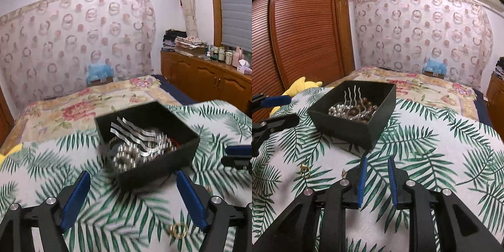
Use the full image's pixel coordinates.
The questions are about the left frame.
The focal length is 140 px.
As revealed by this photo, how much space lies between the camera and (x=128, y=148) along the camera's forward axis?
0.697ft

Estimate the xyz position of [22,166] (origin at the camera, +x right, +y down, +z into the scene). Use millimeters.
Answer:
(-228, 83, 238)

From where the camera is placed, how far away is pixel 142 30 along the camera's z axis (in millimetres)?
1695

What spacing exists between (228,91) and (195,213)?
1.418 metres

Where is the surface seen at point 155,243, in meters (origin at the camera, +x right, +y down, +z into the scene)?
(0.033, 0.140, 0.123)

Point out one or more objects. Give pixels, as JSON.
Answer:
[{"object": "ring", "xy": [178, 230]}]

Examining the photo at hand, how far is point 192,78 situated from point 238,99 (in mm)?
670

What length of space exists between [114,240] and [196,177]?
15.3cm

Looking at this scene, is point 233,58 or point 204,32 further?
point 204,32

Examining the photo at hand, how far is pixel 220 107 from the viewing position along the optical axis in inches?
13.69

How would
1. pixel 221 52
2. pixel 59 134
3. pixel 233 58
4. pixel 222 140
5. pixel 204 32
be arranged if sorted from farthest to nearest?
pixel 204 32, pixel 221 52, pixel 233 58, pixel 59 134, pixel 222 140

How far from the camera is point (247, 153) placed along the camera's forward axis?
14.4cm

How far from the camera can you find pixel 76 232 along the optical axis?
139mm

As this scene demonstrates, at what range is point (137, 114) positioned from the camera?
10.73 inches

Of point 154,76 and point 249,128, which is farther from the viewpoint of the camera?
point 154,76

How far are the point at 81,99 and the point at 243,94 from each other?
1.447 meters

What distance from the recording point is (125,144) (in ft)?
0.741

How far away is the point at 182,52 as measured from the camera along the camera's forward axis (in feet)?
5.176
